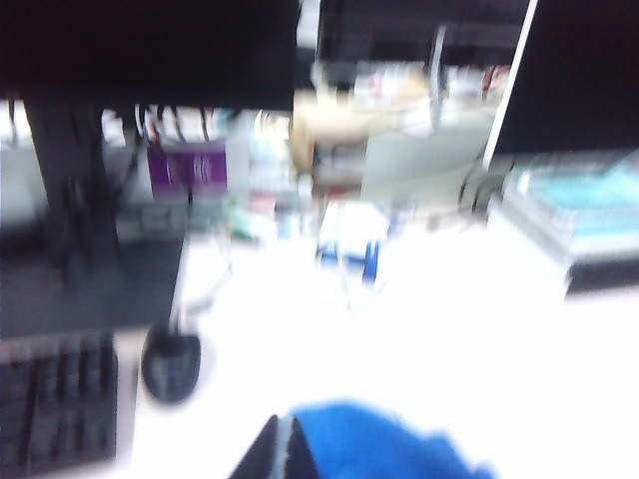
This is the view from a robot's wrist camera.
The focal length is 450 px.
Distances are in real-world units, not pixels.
Give me the direct distance from pixel 534,384 to pixel 96,330.

The straight-line distance between pixel 534,384 and pixel 96,330 is 21 inches.

How far does pixel 534,384 lie from the point of view of this shot?

Pixel 534,384 is at a depth of 21 inches.

Which one is farther, camera-wise: pixel 270,60 or pixel 61,253?

Of pixel 270,60 and pixel 61,253, the more distant from the viewpoint is pixel 61,253.

depth from camera for pixel 356,292

The range from the camera to pixel 356,292 is 26 inches.

